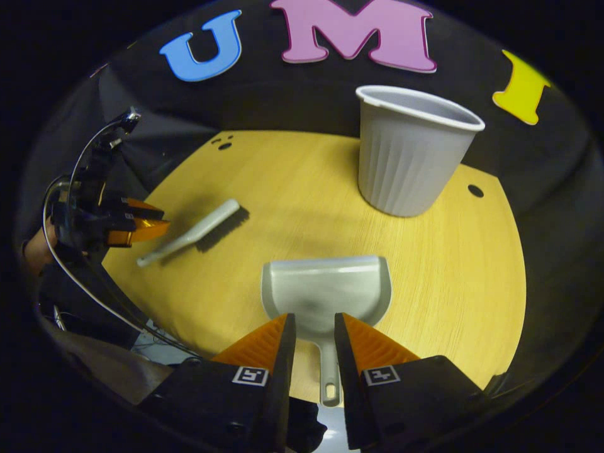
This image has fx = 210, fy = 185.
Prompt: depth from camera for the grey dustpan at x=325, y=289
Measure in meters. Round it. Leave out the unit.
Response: 0.30

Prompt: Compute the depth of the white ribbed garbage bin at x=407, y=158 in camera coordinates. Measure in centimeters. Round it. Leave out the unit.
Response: 26

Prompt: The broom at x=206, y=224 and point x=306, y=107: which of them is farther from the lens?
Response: point x=306, y=107

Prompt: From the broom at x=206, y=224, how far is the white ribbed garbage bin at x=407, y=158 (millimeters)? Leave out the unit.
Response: 369

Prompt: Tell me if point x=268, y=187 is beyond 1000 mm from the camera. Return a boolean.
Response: false

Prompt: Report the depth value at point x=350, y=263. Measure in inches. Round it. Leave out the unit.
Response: 12

